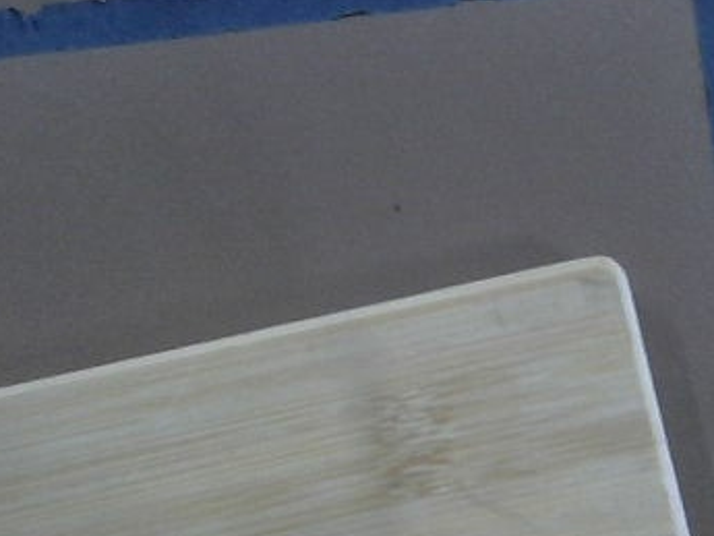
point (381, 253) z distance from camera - 182mm.
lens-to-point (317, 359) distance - 163mm.
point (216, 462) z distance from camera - 161mm.
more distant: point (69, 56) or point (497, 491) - Point (69, 56).
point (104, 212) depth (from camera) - 183mm.
